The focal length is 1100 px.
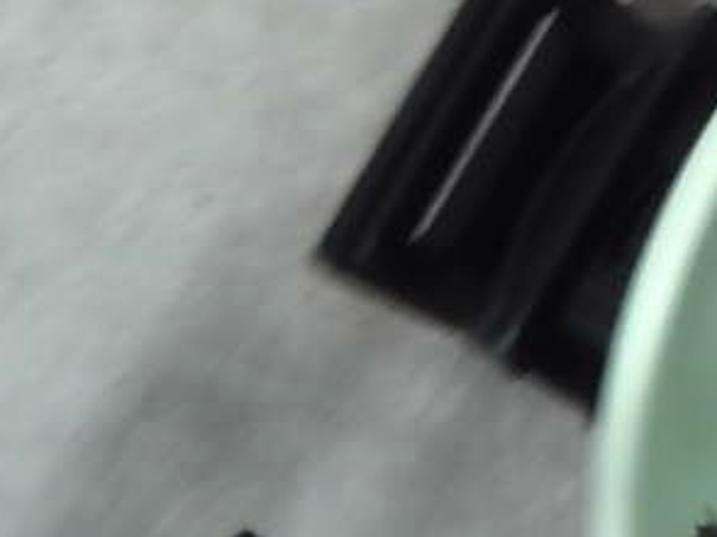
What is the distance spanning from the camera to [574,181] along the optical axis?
30.3 centimetres

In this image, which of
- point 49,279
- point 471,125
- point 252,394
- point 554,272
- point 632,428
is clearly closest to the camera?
point 632,428

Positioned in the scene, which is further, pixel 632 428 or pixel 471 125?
pixel 471 125

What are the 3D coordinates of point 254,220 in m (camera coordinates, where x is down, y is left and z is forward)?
(-0.018, 0.040, 0.433)

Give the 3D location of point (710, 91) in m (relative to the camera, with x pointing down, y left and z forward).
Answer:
(-0.049, -0.096, 0.295)

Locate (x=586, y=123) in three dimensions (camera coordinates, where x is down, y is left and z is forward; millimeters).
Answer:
(-43, -67, 322)

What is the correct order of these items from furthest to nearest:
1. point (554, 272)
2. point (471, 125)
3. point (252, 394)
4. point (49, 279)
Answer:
point (49, 279)
point (252, 394)
point (471, 125)
point (554, 272)

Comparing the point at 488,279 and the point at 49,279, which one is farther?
the point at 49,279

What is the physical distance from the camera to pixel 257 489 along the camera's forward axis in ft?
1.31

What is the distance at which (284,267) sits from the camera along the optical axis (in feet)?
1.38

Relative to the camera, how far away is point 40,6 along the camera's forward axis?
0.54 m

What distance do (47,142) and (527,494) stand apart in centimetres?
28.6

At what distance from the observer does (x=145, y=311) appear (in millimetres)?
453

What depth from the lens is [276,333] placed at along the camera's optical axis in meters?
0.41

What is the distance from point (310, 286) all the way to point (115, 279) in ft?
0.33

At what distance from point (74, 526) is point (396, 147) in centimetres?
23.0

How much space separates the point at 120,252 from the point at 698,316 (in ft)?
1.12

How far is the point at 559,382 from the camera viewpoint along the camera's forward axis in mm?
309

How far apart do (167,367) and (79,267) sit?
7.2cm

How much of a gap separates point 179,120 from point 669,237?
35.3 centimetres

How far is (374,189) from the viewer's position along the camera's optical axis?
0.30 meters

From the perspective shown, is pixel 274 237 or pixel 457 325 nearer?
pixel 457 325

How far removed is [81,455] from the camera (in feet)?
1.48
